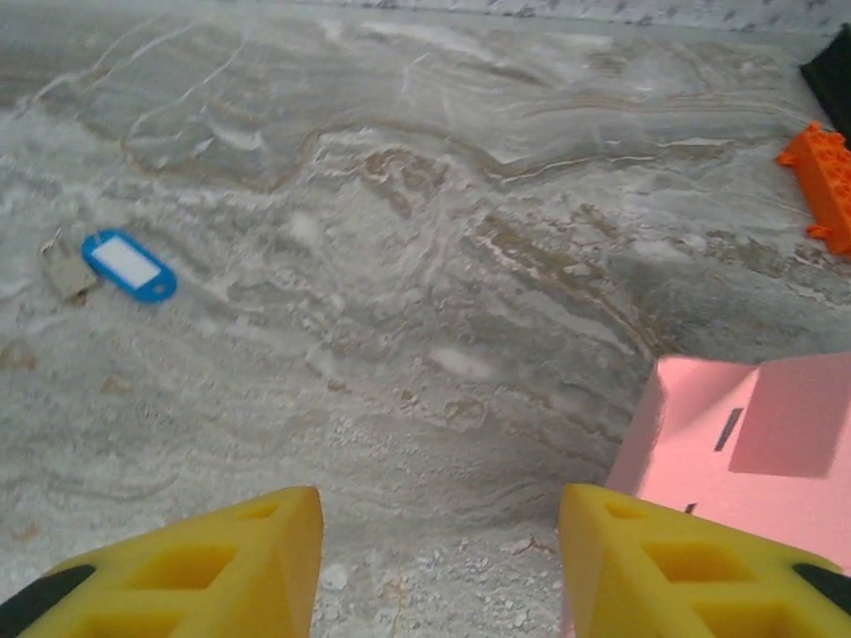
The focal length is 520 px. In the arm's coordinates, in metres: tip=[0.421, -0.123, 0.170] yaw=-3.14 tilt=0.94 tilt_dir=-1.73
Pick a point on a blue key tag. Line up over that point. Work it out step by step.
Blue key tag: at (129, 265)
Where the gripper would land: (362, 558)
Error right in the picture ≈ -0.122 m
Error up in the picture ≈ 0.126 m
Picture right, in the arm's axes = (cos(yaw), sin(yaw)) = (cos(-3.14), sin(-3.14)) = (-1.000, -0.002)
Picture up, in the arm's axes = (-sin(yaw), cos(yaw)) = (0.002, -1.000)
Move = error right * picture right + error up * picture up = -0.122 * (-1.000, -0.002) + 0.126 * (0.002, -1.000) = (0.122, -0.126) m
Goal = tip + move = (0.421, -0.123) + (0.122, -0.126) = (0.543, -0.249) m
Length of the move = sqrt(0.122^2 + (-0.126)^2) = 0.175 m
Lined up to begin with (within 0.02 m)? 0.175 >= 0.02, so no
